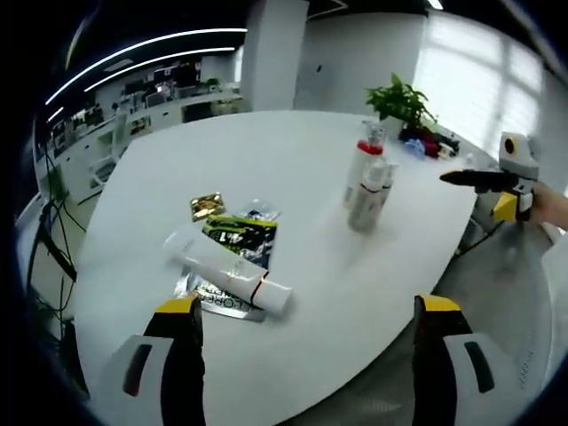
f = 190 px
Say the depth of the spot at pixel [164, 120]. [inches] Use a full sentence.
The distance between the lens and the spot at pixel [164, 120] is 57.9 inches.
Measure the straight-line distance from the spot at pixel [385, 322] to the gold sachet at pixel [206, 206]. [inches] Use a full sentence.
Measured in 3D, the distance from the spot at pixel [385, 322] to the gold sachet at pixel [206, 206] is 13.4 inches.
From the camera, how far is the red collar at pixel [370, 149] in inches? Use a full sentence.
In camera coordinates, the red collar at pixel [370, 149] has a depth of 10.7 inches.
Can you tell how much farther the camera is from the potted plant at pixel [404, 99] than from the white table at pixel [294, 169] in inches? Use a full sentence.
Subtracting the depth of the white table at pixel [294, 169] from that of the potted plant at pixel [404, 99] gives 12.9 inches.
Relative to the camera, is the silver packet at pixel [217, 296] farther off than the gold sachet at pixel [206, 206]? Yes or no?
No.
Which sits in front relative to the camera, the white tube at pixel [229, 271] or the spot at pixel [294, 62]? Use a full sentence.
Depth-wise, of the white tube at pixel [229, 271] and the spot at pixel [294, 62], the nearer is the white tube at pixel [229, 271].
